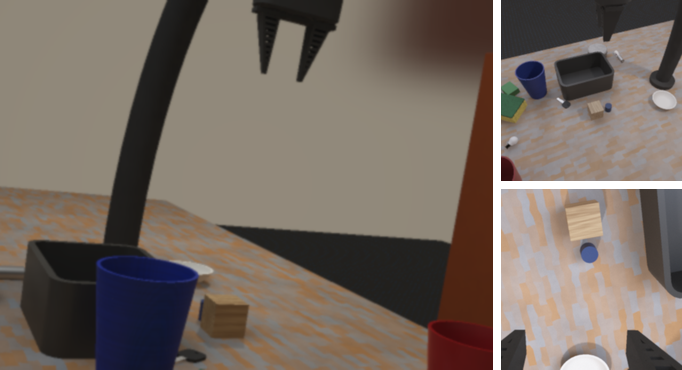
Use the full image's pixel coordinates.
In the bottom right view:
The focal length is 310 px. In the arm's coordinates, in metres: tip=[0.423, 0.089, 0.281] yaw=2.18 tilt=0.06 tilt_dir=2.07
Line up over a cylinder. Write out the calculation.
Cylinder: pixel (589, 252)
Where the gripper would land: (562, 221)
Offset right in the picture ≈ 0.034 m
Offset up in the picture ≈ -0.037 m
Picture right, in the arm's axes = (cos(yaw), sin(yaw)) = (cos(2.18), sin(2.18)) = (-0.572, 0.820)
Picture up, in the arm's axes = (-sin(yaw), cos(yaw)) = (-0.820, -0.572)
Move = offset right × picture right + offset up × picture up = 0.034 × (-0.572, 0.820) + (-0.037) × (-0.820, -0.572) = (0.011, 0.049) m
Target = tip + move = (0.423, 0.089) + (0.011, 0.049) = (0.434, 0.138) m
Length of the move = √(0.011² + 0.049²) = 0.050 m
Lined up to begin with (within 0.02 m)? 0.050 ≥ 0.02, so no
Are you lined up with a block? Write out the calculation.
Block: pixel (583, 220)
Where the gripper would land: (562, 221)
Offset right in the picture ≈ 0.025 m
Offset up in the picture ≈ 0.007 m
Picture right, in the arm's axes = (cos(yaw), sin(yaw)) = (cos(2.18), sin(2.18)) = (-0.572, 0.820)
Picture up, in the arm's axes = (-sin(yaw), cos(yaw)) = (-0.820, -0.572)
Move = offset right × picture right + offset up × picture up = 0.025 × (-0.572, 0.820) + 0.007 × (-0.820, -0.572) = (-0.020, 0.016) m
Target = tip + move = (0.423, 0.089) + (-0.020, 0.016) = (0.403, 0.105) m
Length of the move = √((-0.020)² + 0.016²) = 0.026 m
Lined up (within 0.02 m)? 0.026 ≥ 0.02, so no
